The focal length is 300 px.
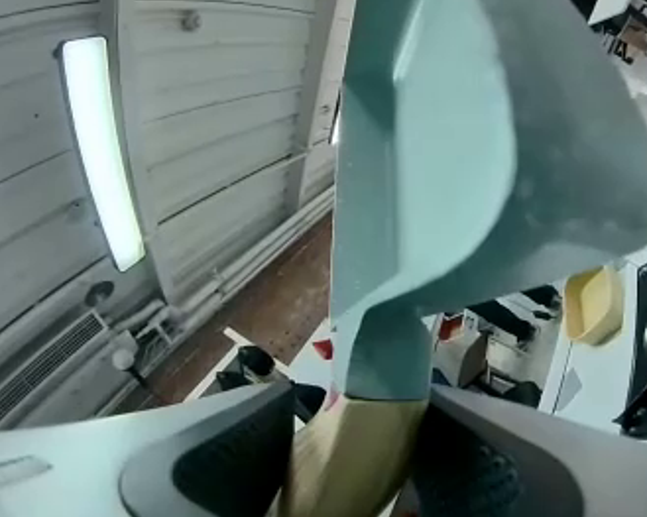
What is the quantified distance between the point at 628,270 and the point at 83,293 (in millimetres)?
2570

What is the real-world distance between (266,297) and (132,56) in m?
2.402

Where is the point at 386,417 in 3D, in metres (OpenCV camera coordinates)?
(0.016, 0.042, 0.072)

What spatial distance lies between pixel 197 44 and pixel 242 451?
2.237m

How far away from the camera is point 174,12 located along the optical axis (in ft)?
4.386

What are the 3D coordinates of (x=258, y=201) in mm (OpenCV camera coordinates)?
(-729, -631, 3286)

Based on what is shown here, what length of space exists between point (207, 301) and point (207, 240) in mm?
603

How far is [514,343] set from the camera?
6.769 feet

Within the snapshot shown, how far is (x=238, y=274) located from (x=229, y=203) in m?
0.688

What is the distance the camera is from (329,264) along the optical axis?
3.595m

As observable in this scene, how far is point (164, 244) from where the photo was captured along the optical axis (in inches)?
91.47

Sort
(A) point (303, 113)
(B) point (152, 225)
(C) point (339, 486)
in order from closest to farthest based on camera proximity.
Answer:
1. (C) point (339, 486)
2. (B) point (152, 225)
3. (A) point (303, 113)

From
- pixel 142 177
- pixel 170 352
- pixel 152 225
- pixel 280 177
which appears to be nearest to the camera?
pixel 142 177

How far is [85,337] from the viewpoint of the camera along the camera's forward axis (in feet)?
5.390

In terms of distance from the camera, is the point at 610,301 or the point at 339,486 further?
the point at 610,301

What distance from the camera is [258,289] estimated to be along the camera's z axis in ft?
10.372

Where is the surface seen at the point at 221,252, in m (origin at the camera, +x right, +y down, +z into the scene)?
(-1.090, -0.058, 3.139)

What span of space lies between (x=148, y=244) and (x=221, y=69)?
132.9 centimetres

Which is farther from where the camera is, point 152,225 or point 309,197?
point 309,197

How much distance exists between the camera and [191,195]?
2.345 metres

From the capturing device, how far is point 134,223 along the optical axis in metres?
1.513

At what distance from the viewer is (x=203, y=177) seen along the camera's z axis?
2.369 m
